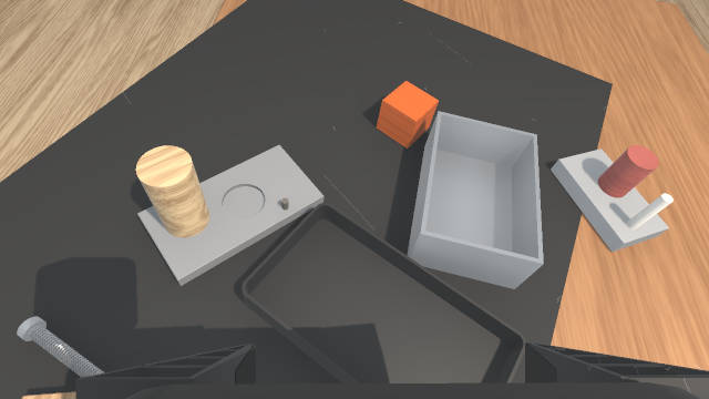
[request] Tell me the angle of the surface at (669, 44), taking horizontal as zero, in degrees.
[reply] 0
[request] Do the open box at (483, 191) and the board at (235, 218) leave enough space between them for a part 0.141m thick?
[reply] No.
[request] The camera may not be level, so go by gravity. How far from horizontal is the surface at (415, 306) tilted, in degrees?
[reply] 0
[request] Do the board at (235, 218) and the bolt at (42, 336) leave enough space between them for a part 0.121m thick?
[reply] No.
